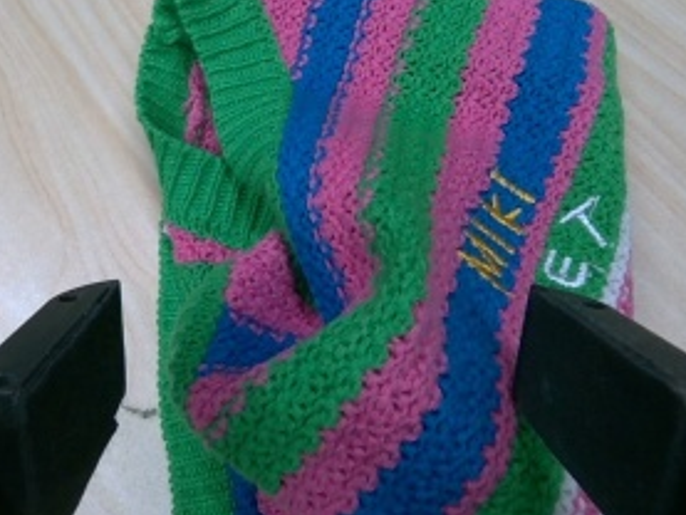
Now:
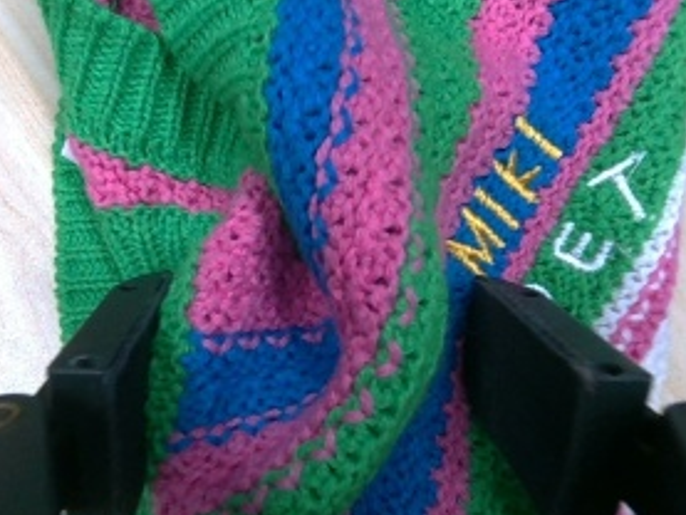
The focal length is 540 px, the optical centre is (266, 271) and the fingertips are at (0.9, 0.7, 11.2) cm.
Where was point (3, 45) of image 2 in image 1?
[132, 161]
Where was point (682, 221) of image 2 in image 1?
[635, 249]
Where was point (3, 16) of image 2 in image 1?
[133, 140]
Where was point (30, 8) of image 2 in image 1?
[146, 142]
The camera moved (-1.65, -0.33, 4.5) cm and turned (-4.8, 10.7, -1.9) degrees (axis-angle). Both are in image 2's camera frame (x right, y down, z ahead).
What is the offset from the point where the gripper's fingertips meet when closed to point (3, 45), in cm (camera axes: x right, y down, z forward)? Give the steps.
Match in image 1: (132, 161)
Lens distortion: small
Corrected for the turn = (132, 161) rotated by (4.8, -10.7, 1.9) degrees = (19, 97)
Disparity in y = 97 - 45 = 52 px
Pixels from centre = 97 - 271 = -174 px
Depth = (focal length * move down - pixels from centre * move ahead) / disparity = (540 * (-0.33) - (-174) * 4.5) / 52 = (-178.2 - (-783)) / 52 = 604.8 / 52 = 11.6 cm
Right of the camera = (x - centre x) * depth / focal length = (3 - 266) * 11.6 / 540 = -5.6 cm
Down from the camera = (y - centre y) * depth / focal length = (45 - 271) * 11.6 / 540 = -4.9 cm
From the fingertips = (right, down, depth) - fingertips = (-5.6, -4.9, 11.6) - (0.9, 0.7, 11.2) = (-6.5, -5.6, 0.4) cm
Between the fingers? no
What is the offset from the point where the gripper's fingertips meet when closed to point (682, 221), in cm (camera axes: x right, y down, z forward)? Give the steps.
Match in image 1: (635, 249)
Lens distortion: small
Corrected for the turn = (635, 249) rotated by (4.8, -10.7, 1.9) degrees = (505, 217)
Disparity in x = 505 - 682 = -177 px
Pixels from centre = 505 - 266 = 239 px
Depth = (focal length * move right - pixels from centre * move ahead) / disparity = (540 * (-1.65) - 239 * 4.5) / (-177) = (-891 - 1075.5) / (-177) = -1966.5 / (-177) = 11.1 cm
Right of the camera = (x - centre x) * depth / focal length = (682 - 266) * 11.1 / 540 = 8.6 cm
Down from the camera = (y - centre y) * depth / focal length = (221 - 271) * 11.1 / 540 = -1.0 cm
From the fingertips = (right, down, depth) - fingertips = (8.6, -1.0, 11.1) - (0.9, 0.7, 11.2) = (7.7, -1.7, -0.1) cm
Between the fingers? no
